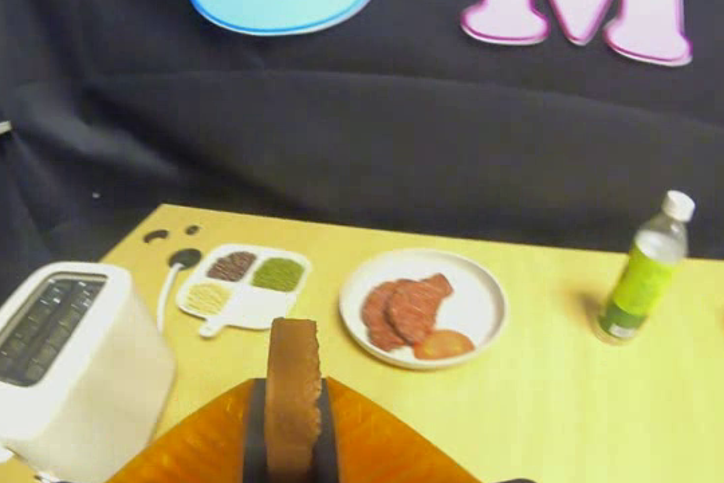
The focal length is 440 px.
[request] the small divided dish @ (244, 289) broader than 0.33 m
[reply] no
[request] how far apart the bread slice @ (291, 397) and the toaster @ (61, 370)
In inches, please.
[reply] 10.1 in
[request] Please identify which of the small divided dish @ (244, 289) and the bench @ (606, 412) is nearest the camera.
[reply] the bench
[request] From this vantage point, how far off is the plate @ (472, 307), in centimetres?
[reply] 51.5 cm
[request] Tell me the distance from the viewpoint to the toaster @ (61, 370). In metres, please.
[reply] 0.275 m
